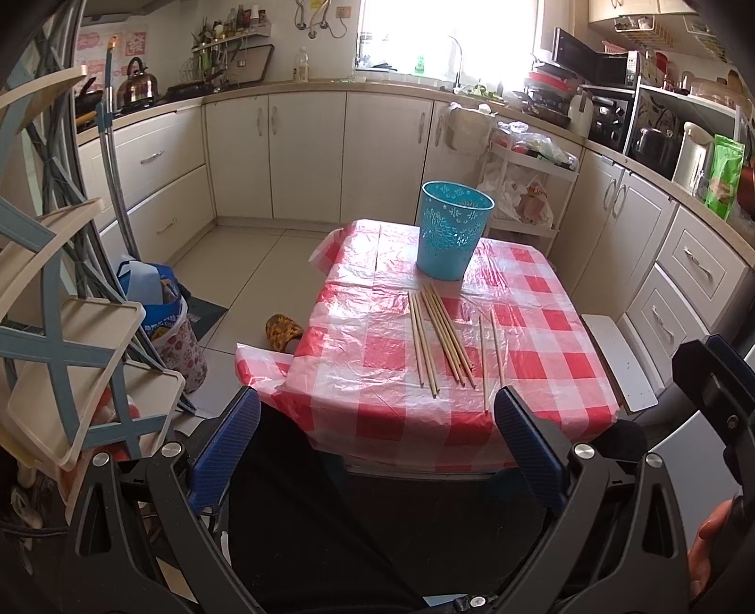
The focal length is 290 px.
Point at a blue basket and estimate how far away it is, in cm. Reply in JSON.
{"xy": [454, 212], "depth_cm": 43.8}
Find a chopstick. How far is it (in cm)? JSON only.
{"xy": [413, 297], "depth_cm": 48.9}
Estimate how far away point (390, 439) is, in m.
0.331
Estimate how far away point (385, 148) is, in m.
1.146
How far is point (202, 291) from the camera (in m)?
1.077
